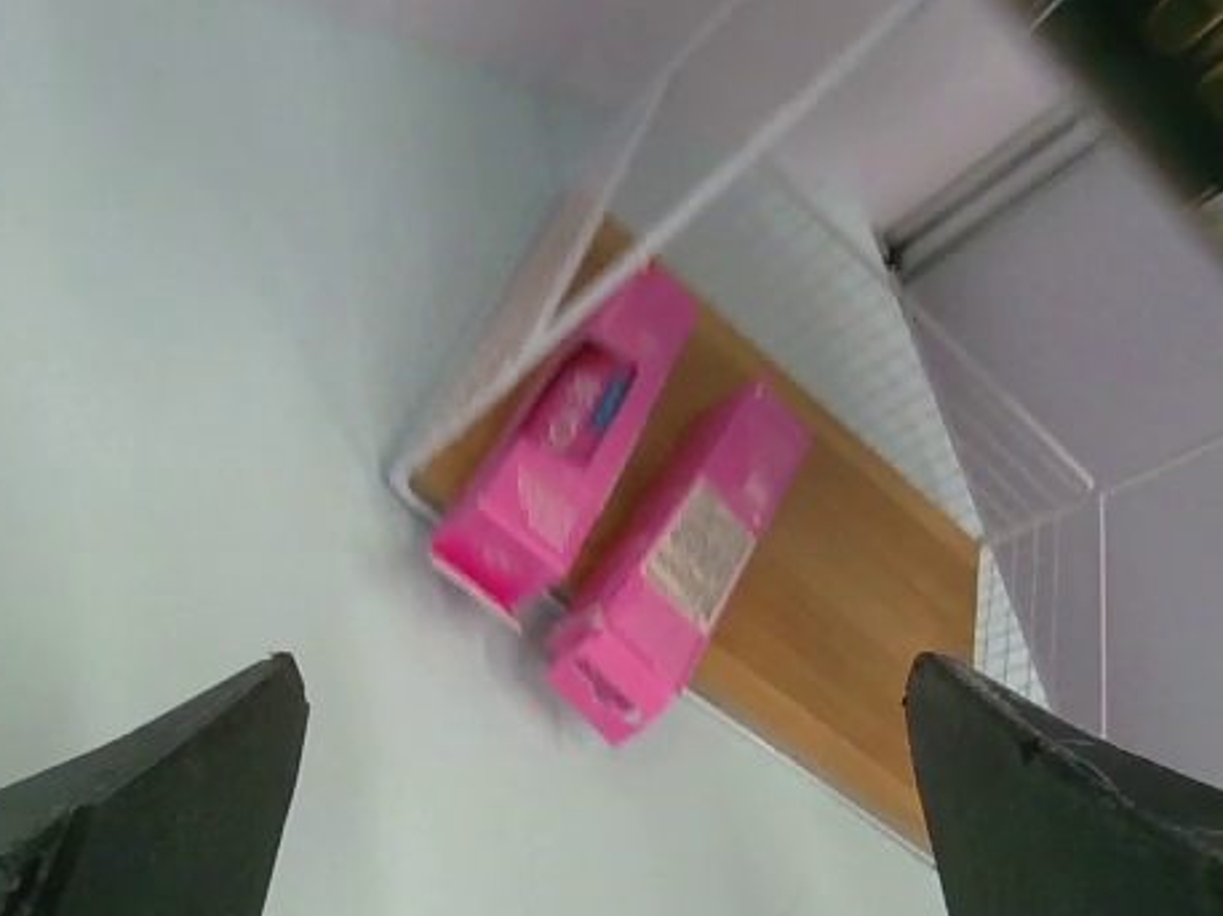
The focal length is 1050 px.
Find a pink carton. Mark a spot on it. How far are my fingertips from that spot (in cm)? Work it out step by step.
Where the fingertips would meet: at (599, 685), depth ≈ 14.9 cm
Pink carton: at (631, 639), depth ≈ 34.2 cm
Forward = object depth - fingertip depth = 34.2 - 14.9 = 19.3 cm
Right of the fingertips ≈ 0.8 cm
Down from the fingertips ≈ 0.8 cm
Straight-line distance = √(forward² + right² + down²) = √(19.3² + 0.8² + 0.8²) = 19.3 cm
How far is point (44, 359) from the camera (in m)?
0.30
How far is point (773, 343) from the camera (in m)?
0.54
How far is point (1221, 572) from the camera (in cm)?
57.3
